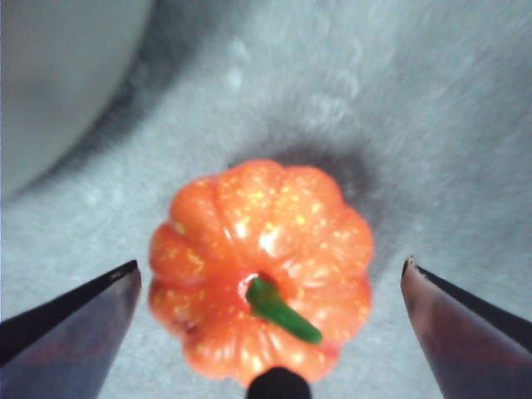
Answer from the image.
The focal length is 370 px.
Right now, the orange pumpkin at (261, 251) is 2.0 centimeters from the gripper tips.
